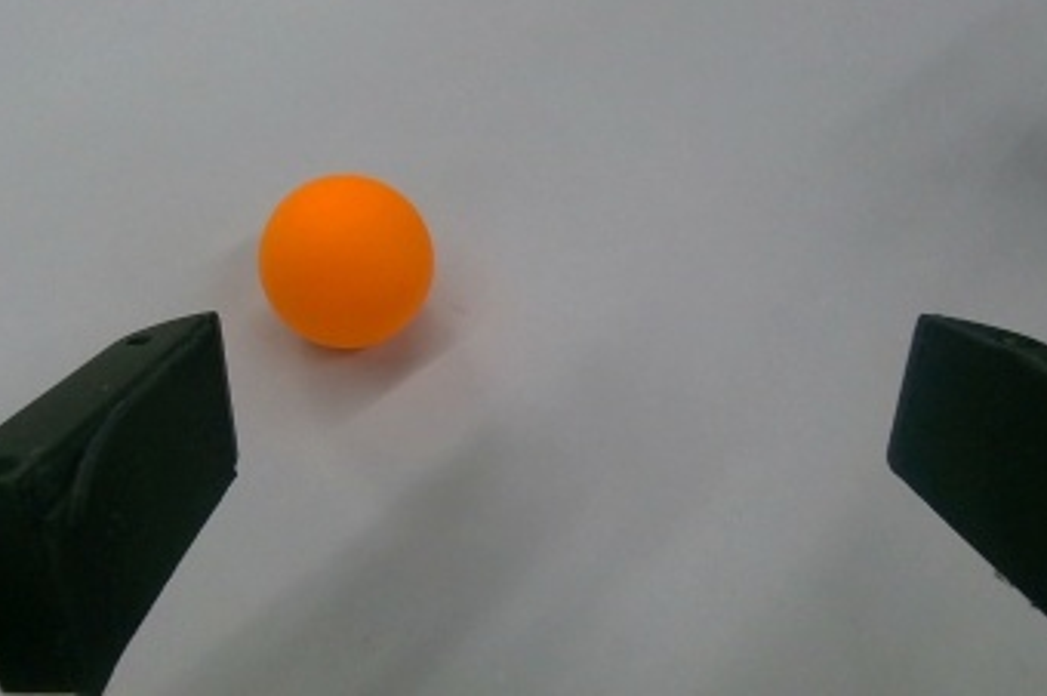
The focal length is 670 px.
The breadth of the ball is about 0.04m.
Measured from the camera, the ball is 0.14m away.
